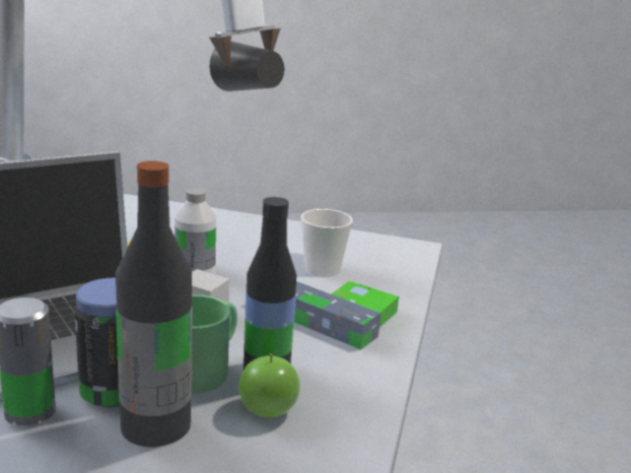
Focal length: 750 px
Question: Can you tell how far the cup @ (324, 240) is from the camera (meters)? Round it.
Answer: 1.2

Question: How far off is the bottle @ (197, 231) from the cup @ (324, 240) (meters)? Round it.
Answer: 0.2

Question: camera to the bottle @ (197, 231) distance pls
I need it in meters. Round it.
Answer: 1.1

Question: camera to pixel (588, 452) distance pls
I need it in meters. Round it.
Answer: 2.0

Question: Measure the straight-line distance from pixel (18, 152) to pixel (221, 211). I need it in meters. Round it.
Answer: 0.4

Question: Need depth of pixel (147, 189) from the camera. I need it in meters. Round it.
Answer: 0.7

